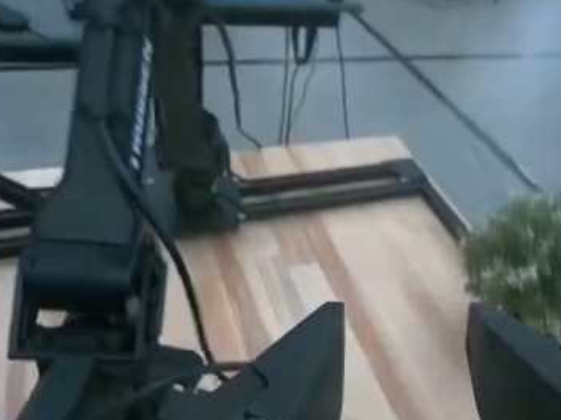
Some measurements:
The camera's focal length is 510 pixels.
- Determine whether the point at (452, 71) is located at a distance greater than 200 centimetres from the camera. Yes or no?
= yes
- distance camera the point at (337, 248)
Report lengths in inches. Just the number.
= 29.1
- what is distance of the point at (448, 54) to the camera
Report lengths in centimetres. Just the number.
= 352.0
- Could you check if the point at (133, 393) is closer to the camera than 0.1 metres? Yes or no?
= no
